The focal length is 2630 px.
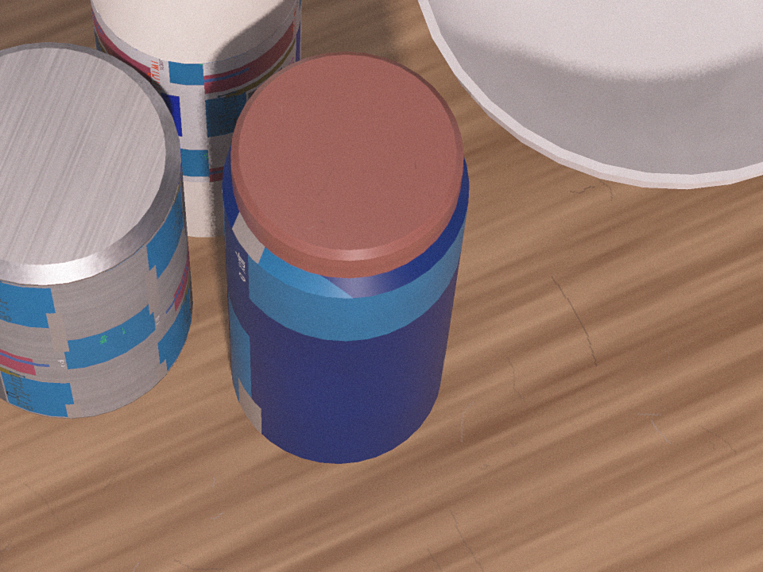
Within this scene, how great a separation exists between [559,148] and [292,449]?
0.396 feet

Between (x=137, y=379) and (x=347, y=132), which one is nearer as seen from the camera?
(x=347, y=132)

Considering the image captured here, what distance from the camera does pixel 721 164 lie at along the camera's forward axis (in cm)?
82.2

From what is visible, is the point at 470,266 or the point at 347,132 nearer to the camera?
the point at 347,132

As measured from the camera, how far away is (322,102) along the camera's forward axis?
67.8 centimetres

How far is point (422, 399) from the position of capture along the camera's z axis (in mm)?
777

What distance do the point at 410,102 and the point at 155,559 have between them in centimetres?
18.4

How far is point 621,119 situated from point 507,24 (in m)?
0.049

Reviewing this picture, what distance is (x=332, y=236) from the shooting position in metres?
0.663

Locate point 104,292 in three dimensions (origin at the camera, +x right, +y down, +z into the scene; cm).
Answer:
(-7.6, 0.2, 72.1)

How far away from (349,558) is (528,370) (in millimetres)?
82

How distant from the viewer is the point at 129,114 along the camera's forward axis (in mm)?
723

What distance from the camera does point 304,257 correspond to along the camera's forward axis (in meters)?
0.666

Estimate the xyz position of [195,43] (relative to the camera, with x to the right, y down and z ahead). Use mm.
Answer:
(-50, -66, 714)

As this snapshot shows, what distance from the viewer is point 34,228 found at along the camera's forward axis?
2.323ft

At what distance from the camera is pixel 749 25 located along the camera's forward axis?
862 millimetres

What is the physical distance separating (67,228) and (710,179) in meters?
0.199

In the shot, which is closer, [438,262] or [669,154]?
[438,262]

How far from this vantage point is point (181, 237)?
749 millimetres

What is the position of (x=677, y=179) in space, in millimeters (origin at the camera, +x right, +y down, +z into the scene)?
(88, -32, 785)

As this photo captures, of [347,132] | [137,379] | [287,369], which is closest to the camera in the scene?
[347,132]

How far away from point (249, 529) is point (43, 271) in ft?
0.416

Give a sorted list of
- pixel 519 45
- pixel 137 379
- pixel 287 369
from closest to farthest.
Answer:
pixel 287 369 < pixel 137 379 < pixel 519 45
